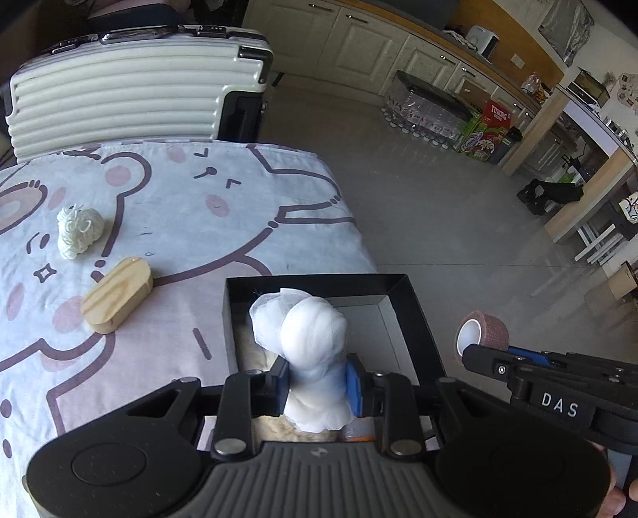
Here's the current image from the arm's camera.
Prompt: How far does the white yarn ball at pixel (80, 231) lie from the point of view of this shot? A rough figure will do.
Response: 10 inches

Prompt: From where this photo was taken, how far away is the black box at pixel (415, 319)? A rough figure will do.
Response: 12 inches

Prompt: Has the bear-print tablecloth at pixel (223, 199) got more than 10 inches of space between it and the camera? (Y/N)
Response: Y

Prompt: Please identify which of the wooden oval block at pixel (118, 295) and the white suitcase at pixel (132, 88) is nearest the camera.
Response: The wooden oval block

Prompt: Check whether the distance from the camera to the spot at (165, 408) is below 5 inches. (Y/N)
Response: Y

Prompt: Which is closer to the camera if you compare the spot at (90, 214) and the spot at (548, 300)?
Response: The spot at (90, 214)

